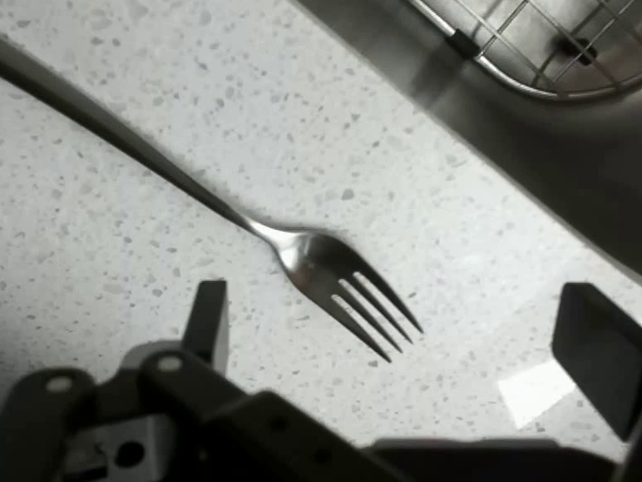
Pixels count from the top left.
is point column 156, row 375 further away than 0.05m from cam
yes
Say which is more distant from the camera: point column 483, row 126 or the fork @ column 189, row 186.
point column 483, row 126
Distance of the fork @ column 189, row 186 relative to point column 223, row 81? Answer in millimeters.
36mm
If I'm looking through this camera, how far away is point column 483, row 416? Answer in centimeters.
26.5cm
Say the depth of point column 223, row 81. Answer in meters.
0.188m
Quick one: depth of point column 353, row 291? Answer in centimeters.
22.5cm
